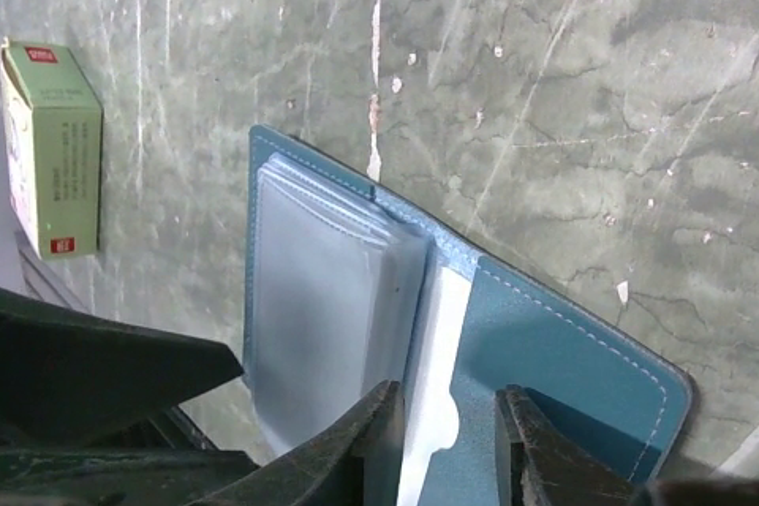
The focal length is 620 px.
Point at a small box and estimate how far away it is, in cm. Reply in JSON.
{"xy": [48, 100], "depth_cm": 31.1}
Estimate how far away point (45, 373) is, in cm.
19.0
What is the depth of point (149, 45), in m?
0.264
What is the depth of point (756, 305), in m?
0.108
